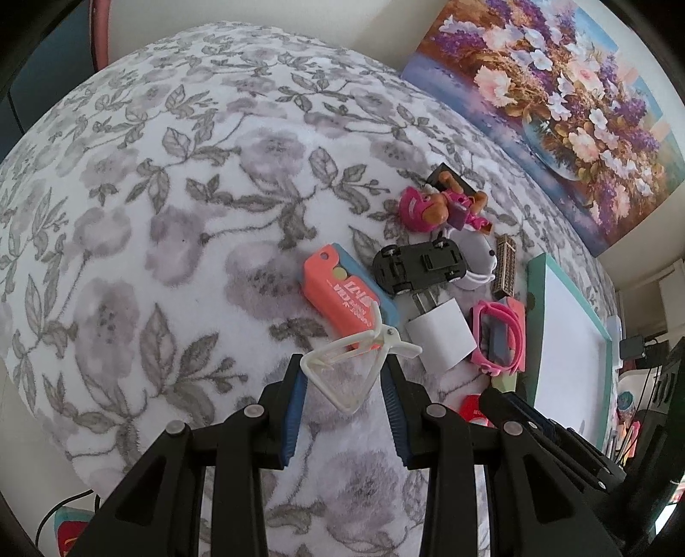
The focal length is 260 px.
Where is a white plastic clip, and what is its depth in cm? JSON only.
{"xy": [355, 364], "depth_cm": 16.9}
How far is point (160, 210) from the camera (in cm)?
15.8
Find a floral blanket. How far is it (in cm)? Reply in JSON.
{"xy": [171, 214], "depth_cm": 16.1}
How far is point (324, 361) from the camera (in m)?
0.11
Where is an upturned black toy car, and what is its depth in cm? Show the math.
Pixel: (418, 263)
Endpoints: (412, 244), (424, 289)
Span in the image = √((424 − 412)² + (289 − 244)²) = 47 px
True span ≈ 3.5 cm
Depth = focal length × true span / span in the image = 260 × 3.5 / 47 = 19.4 cm
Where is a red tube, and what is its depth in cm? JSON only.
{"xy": [471, 407], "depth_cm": 17.4}
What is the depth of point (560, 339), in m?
0.25
